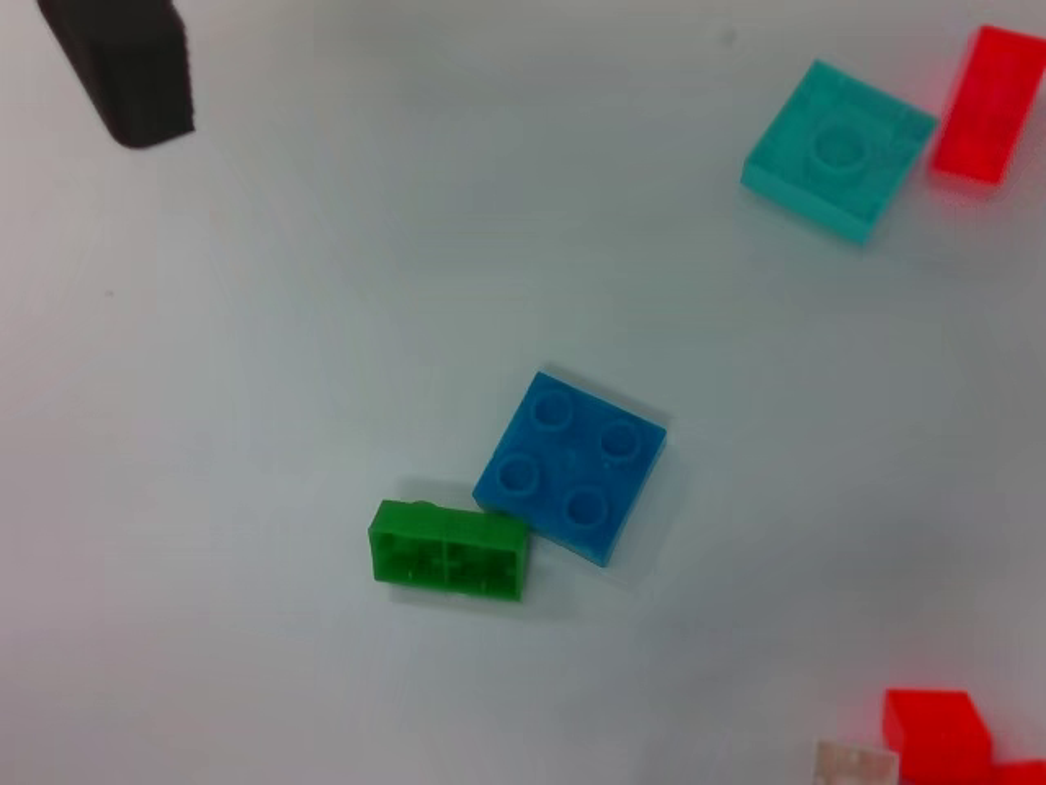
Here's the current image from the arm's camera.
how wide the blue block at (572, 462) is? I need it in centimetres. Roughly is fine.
Approx. 3 centimeters
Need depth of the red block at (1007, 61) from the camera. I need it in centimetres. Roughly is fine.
Approx. 21 centimeters
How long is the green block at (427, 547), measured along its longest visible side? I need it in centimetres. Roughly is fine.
Approx. 3 centimeters
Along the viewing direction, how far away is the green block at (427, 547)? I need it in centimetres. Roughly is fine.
Approx. 20 centimeters
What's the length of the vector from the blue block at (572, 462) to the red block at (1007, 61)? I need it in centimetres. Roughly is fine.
Approx. 12 centimeters
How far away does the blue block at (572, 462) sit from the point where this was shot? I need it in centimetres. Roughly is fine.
Approx. 20 centimeters
